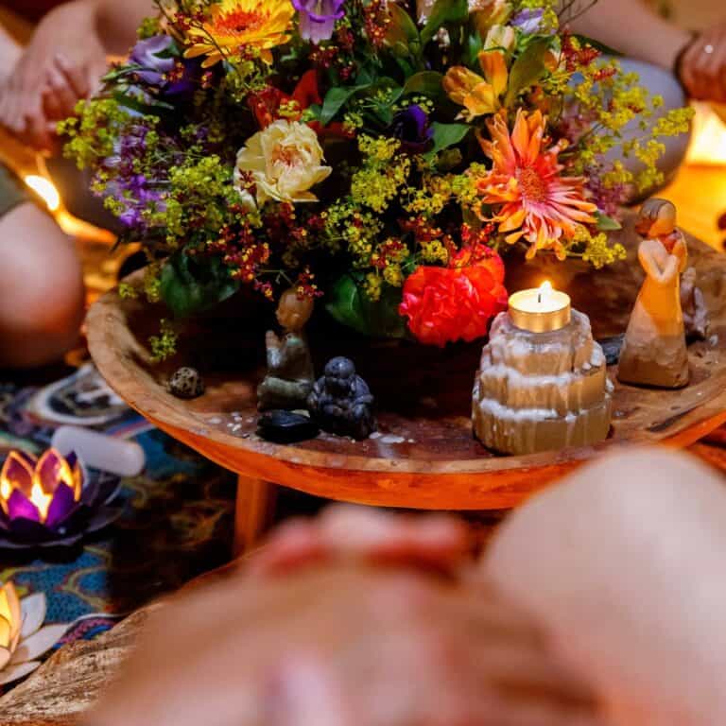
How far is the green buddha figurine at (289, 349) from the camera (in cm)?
122.6
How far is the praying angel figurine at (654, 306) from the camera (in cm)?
121.8
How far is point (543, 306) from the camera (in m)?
1.16
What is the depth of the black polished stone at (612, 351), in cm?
127.4
